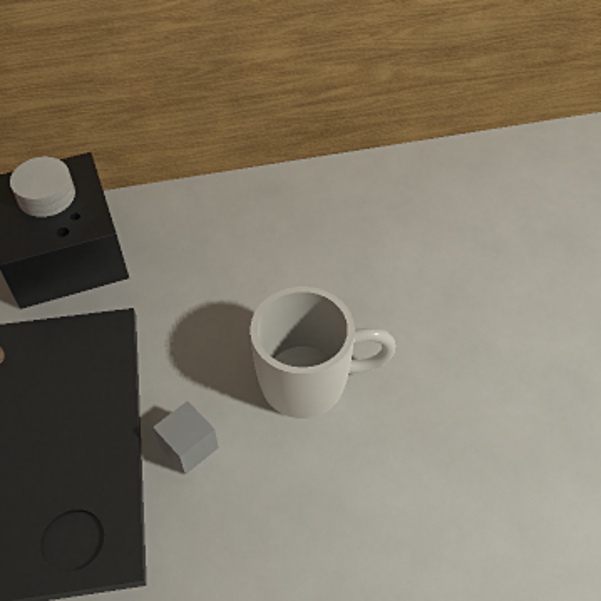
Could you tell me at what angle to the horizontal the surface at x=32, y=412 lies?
0 deg

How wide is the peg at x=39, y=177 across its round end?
0.05 meters

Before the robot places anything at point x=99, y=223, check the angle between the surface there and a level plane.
0 deg

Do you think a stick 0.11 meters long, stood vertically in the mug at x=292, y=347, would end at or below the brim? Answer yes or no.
no

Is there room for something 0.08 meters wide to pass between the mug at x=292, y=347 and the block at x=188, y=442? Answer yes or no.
no

